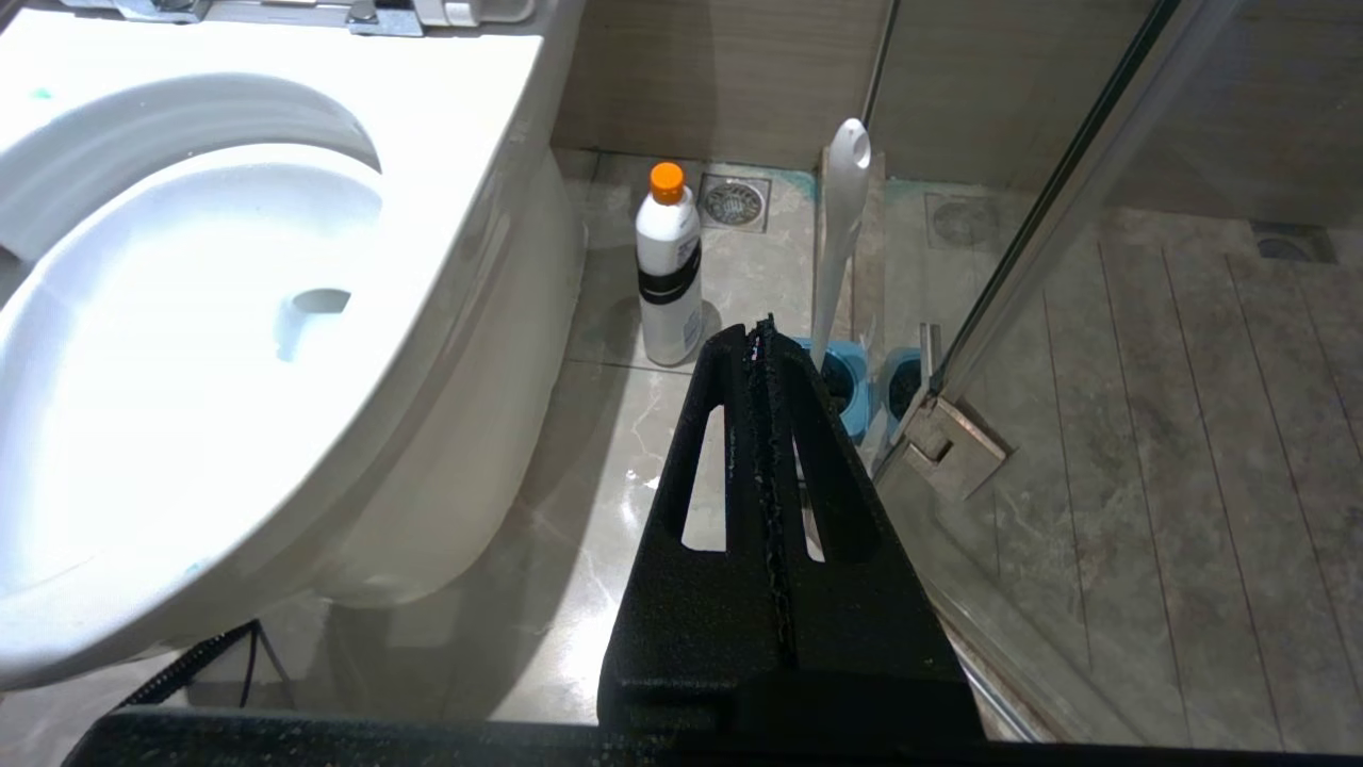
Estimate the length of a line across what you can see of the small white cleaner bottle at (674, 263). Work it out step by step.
Actual size ≈ 6.7 cm
Edge pixels: (637, 264), (700, 263)
Apparent size = √((700 − 637)² + (264 − 263)²) = 63 px
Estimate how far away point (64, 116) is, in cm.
47.4
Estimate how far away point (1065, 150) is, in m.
0.282
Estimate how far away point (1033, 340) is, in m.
0.343
